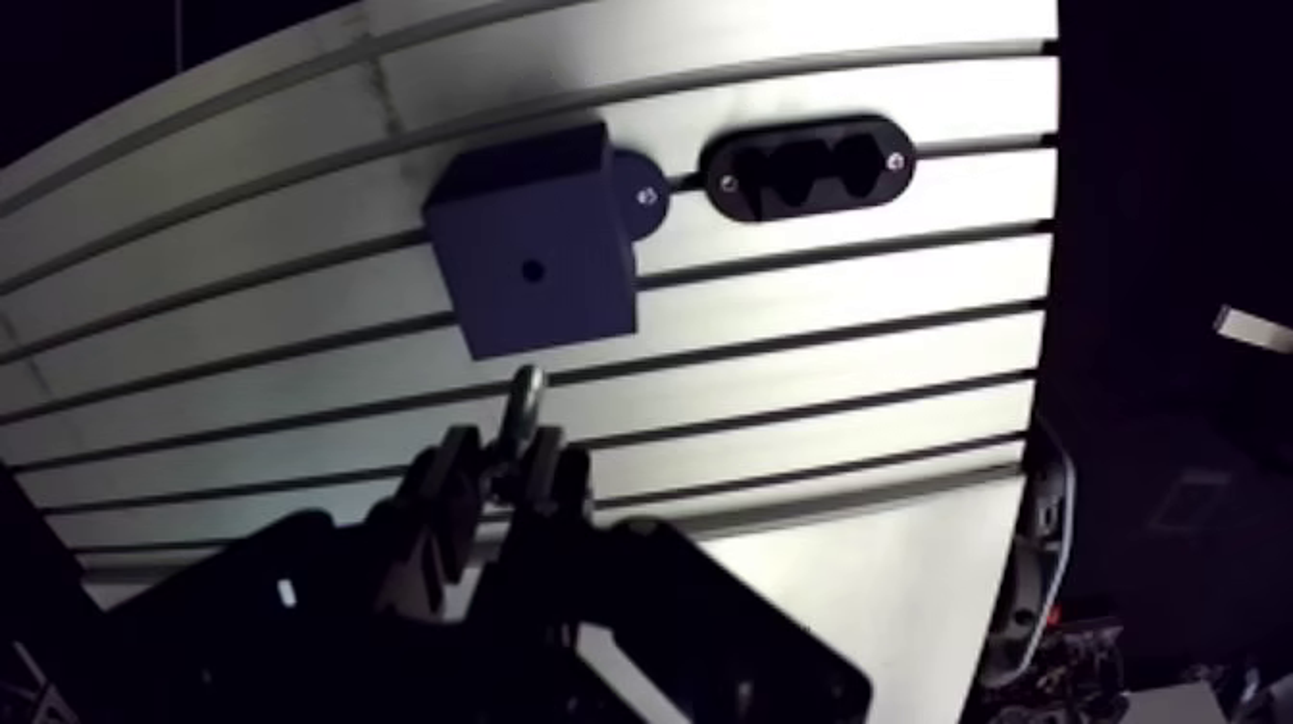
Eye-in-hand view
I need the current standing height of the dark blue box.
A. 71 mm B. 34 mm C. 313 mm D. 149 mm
A

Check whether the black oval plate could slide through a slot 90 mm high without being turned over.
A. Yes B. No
A

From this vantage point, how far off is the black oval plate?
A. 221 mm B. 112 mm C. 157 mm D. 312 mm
D

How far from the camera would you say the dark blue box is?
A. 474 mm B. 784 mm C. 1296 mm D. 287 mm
D

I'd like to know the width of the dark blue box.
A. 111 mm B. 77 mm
B

